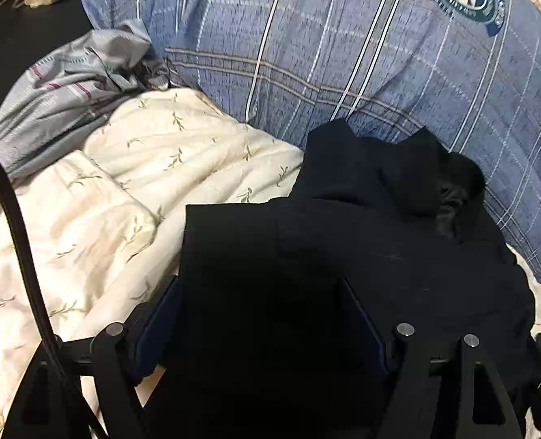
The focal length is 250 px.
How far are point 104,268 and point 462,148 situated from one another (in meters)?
0.37

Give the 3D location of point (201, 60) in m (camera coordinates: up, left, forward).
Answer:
(0.176, 0.075, 0.230)

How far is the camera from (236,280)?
0.13 m

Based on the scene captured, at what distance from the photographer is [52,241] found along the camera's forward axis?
0.11 metres

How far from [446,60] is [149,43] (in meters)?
0.34

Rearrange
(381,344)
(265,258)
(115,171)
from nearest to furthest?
1. (381,344)
2. (265,258)
3. (115,171)

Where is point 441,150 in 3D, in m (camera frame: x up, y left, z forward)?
(0.074, -0.191, 0.224)

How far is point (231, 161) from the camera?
0.700 ft

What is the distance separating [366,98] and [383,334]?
24.0 cm

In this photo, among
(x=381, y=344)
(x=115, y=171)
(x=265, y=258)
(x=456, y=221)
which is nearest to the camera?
(x=381, y=344)

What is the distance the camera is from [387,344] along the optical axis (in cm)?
6.6

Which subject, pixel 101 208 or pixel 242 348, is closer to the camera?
pixel 242 348

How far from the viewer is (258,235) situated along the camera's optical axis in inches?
5.54

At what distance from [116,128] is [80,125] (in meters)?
0.04

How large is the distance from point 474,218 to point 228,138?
312 millimetres

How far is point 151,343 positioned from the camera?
2.91 inches

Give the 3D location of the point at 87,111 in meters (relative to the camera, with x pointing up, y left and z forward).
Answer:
(0.103, 0.175, 0.177)

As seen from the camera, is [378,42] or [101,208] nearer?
[101,208]

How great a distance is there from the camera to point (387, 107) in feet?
0.76

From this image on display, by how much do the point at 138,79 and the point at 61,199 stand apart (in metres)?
0.19

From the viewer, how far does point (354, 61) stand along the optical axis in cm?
21.4

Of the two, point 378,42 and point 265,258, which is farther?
point 378,42

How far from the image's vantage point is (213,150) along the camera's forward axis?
0.21 m
